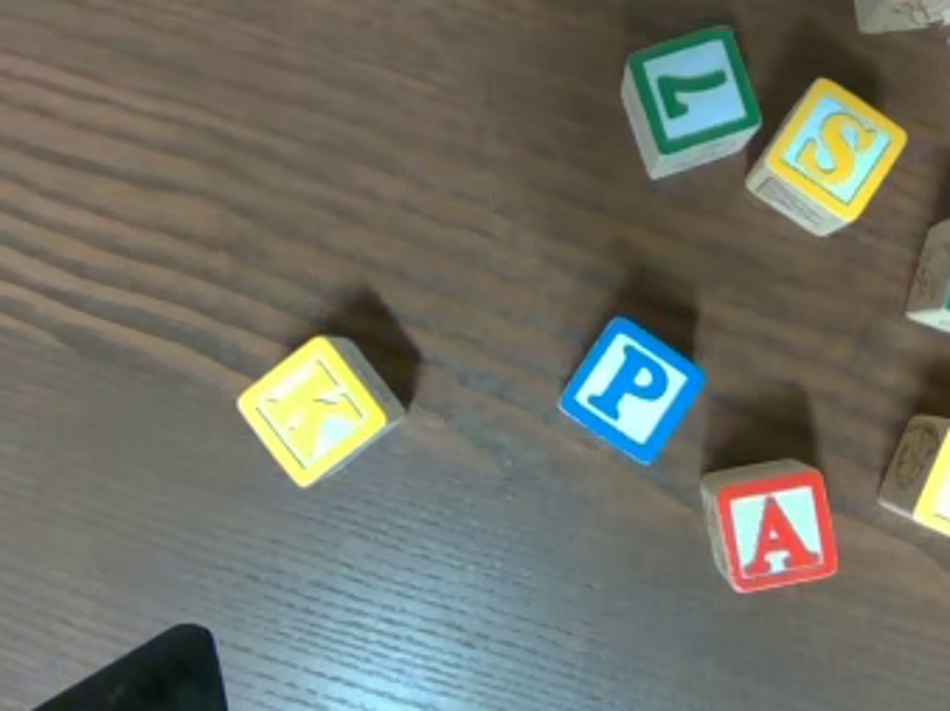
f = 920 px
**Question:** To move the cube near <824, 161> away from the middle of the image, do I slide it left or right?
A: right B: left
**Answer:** A

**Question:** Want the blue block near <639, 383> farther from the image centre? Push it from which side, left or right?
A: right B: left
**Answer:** B

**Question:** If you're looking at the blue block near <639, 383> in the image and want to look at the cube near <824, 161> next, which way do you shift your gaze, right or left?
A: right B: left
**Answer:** A

